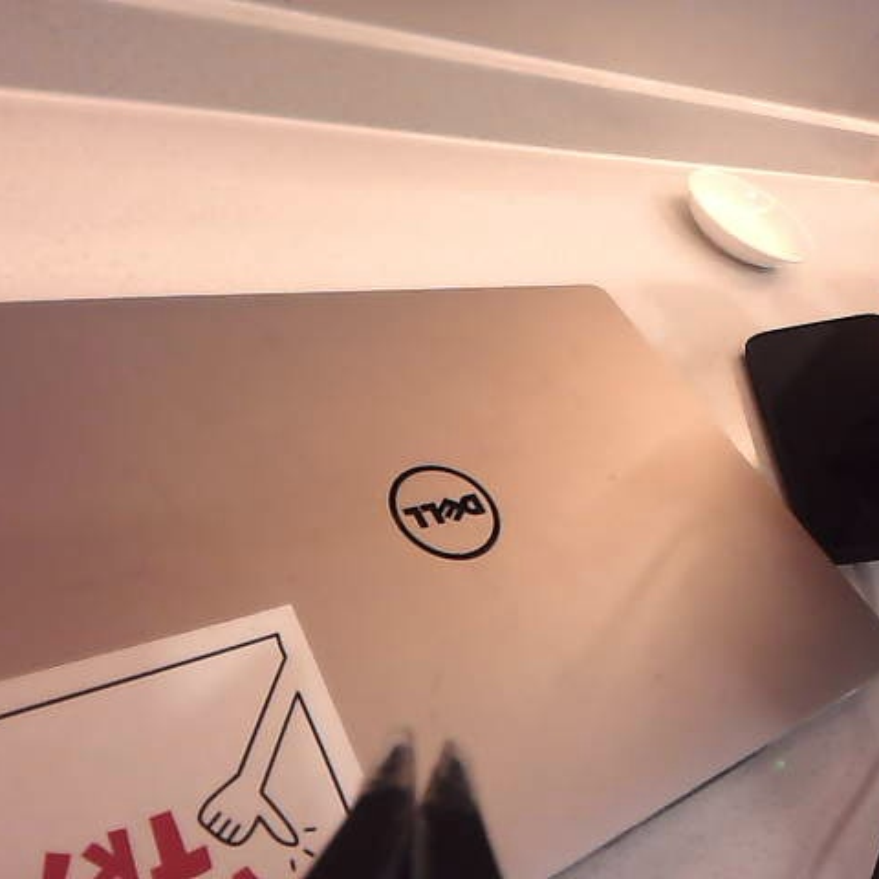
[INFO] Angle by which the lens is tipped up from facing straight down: 47°
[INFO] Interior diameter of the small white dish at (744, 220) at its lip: 9 cm
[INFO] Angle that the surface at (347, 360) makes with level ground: 1°
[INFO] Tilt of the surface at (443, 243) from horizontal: 0°
